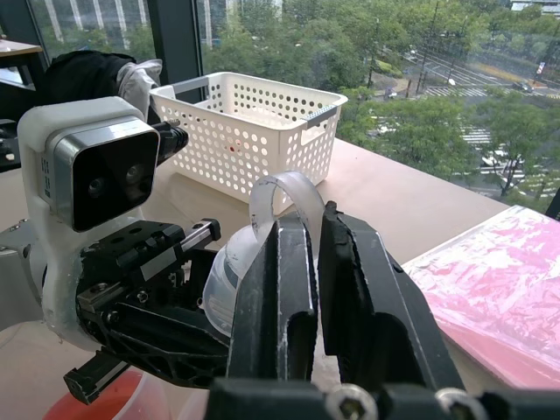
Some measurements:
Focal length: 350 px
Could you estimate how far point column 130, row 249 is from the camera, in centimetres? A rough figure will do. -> 14
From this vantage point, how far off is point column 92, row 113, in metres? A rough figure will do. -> 0.13
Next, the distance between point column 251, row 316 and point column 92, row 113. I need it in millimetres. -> 111
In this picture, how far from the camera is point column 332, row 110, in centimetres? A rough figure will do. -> 43
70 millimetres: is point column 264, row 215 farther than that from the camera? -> yes
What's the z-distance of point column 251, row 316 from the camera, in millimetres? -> 61
